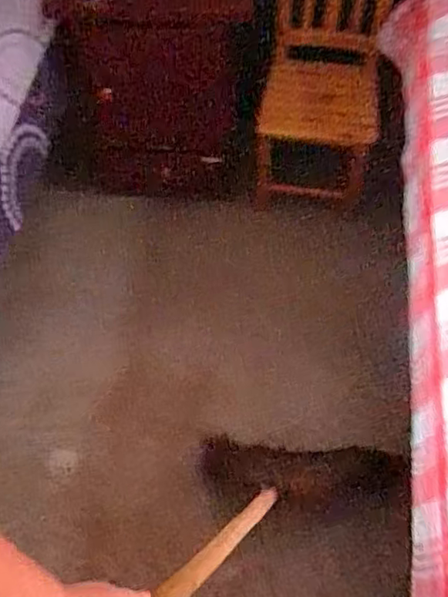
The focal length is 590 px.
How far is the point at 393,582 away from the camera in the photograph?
3.573 ft

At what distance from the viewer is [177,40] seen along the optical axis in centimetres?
136.8

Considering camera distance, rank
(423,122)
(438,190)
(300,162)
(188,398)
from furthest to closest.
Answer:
(300,162) → (188,398) → (423,122) → (438,190)

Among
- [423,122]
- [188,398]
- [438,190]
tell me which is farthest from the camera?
[188,398]

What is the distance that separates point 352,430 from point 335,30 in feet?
3.201

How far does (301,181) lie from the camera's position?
59.80 inches

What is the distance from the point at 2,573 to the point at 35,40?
1.155 m

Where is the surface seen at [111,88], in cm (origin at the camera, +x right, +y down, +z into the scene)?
(-25.3, -46.7, 136.5)

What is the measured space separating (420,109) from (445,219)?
336 mm

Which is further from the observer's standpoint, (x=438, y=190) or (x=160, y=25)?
(x=160, y=25)

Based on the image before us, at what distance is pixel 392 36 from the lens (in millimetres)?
1330

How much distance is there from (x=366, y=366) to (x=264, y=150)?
1.914ft

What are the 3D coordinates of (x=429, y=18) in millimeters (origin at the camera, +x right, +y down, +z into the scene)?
(421, -571, 1283)

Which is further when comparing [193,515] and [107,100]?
[107,100]

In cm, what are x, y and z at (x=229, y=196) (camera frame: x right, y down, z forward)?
(1.3, -26.3, 157.1)

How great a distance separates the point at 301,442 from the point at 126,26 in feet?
3.099

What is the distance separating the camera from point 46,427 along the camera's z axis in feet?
4.319

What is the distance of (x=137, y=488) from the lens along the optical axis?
49.32 inches

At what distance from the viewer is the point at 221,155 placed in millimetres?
1533

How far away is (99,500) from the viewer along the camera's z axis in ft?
4.059

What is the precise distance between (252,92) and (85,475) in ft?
3.320

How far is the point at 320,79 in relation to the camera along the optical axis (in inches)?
57.44

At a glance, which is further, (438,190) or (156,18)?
(156,18)
